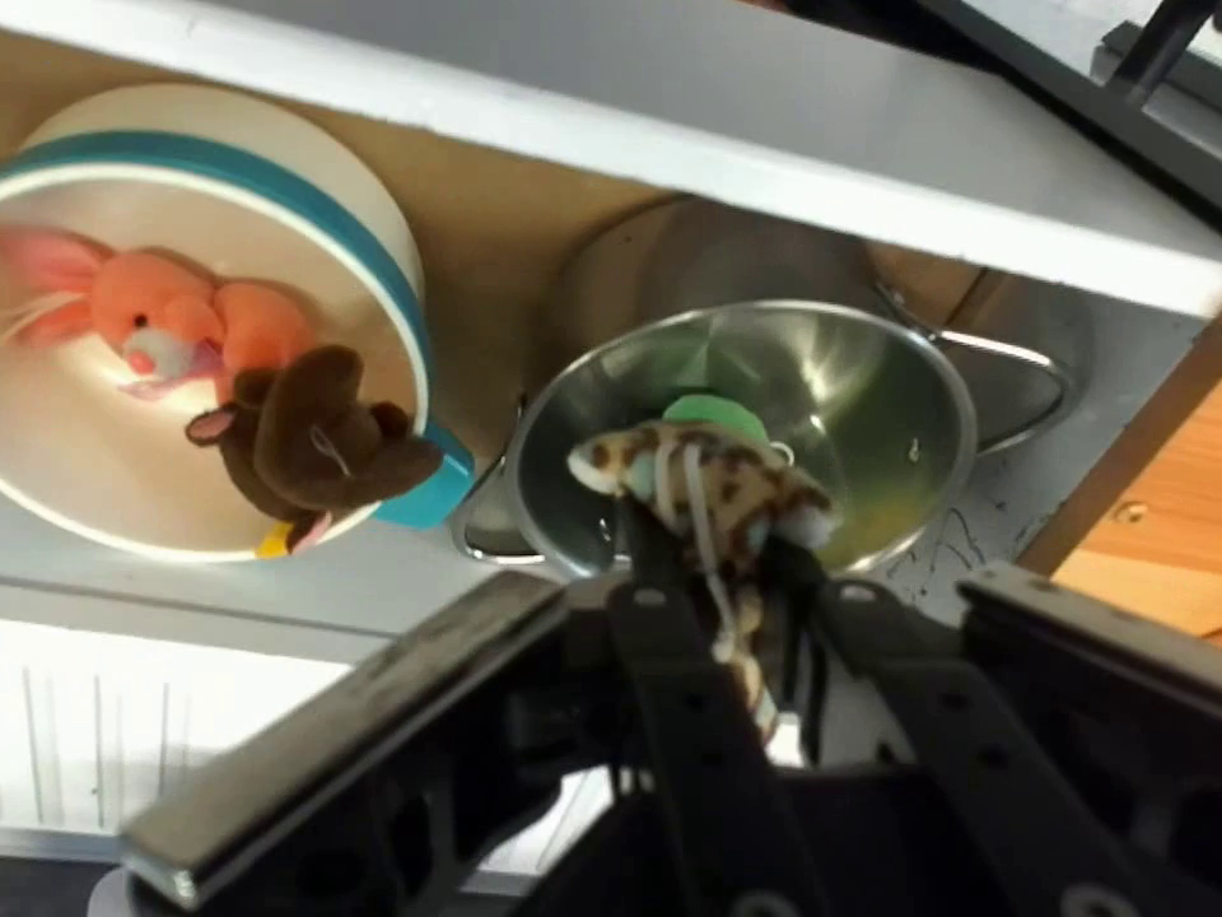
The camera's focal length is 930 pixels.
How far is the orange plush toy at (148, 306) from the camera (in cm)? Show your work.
Real span ~ 3.2 cm
Edge pixels: (130, 366), (164, 254)
Apparent span = sqrt((164 - 130)**2 + (366 - 254)**2) = 117 px
Depth = focal length * real span / apparent span = 930 * 3.2 / 117 = 25.4 cm
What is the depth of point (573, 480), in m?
0.29
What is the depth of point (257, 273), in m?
0.26
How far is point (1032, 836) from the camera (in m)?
0.08
